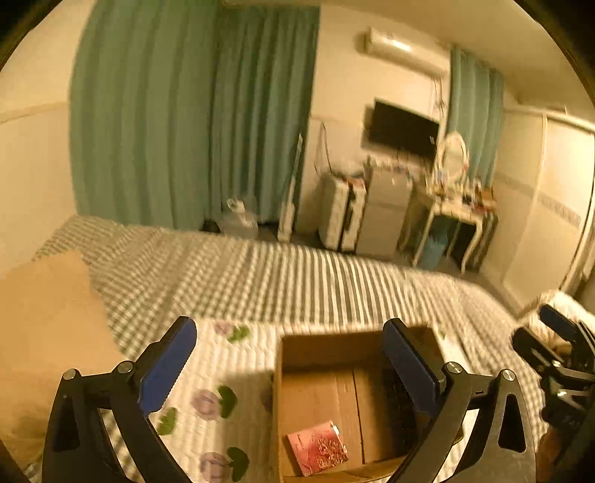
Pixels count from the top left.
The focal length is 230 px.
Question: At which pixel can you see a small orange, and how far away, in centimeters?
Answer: no small orange in view

Question: What is the distance between the camera and the open cardboard box located at 334,337, in centimeters?
Answer: approximately 27.4cm

Question: I want to know how far pixel 394,436 is from the camera. (in centimeters)
Answer: approximately 23.2cm

Question: depth from camera for pixel 286,138
(in centimeters)
Answer: approximately 198.1cm

